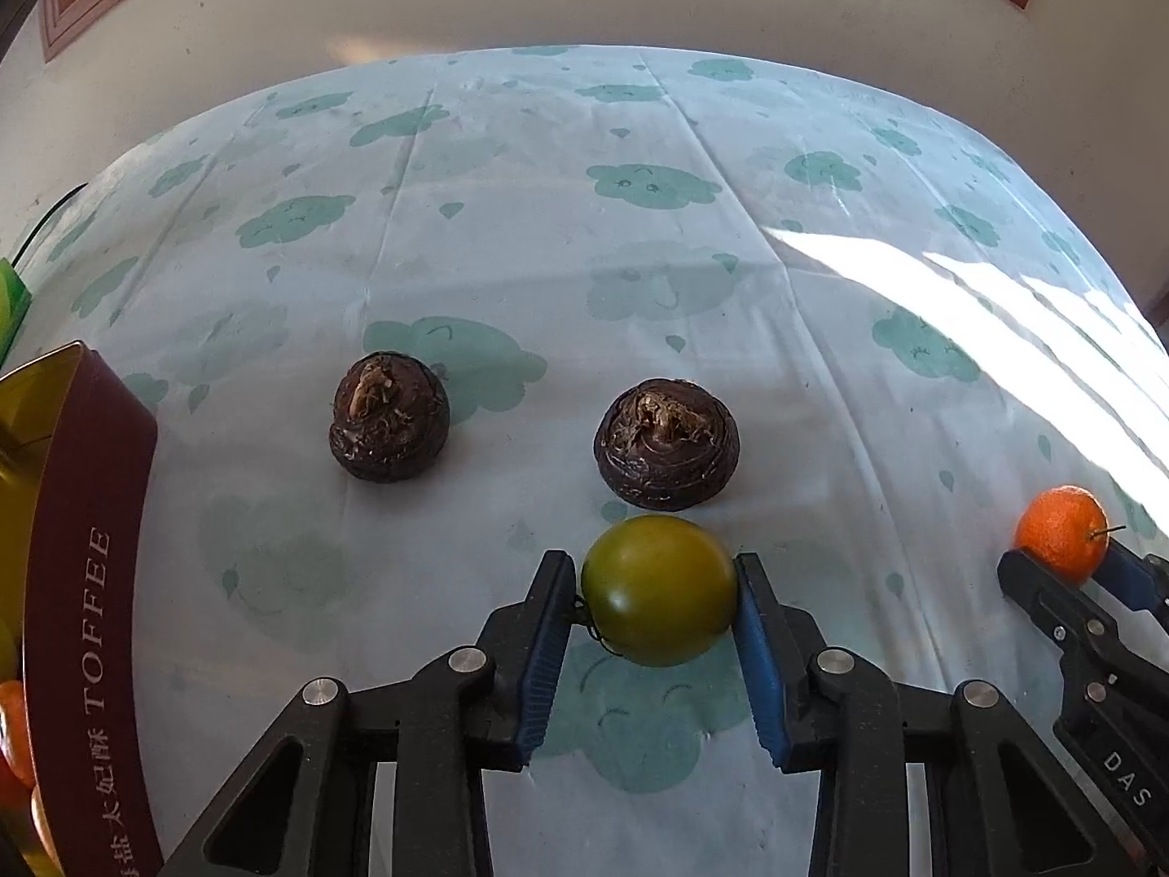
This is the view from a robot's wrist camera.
The true width of the green round fruit is 34 mm.
In the depth comparison of the cloud-print cloth and the mandarin, the closer one is the mandarin.
From the viewpoint of this photo, the green round fruit is 101 mm away.
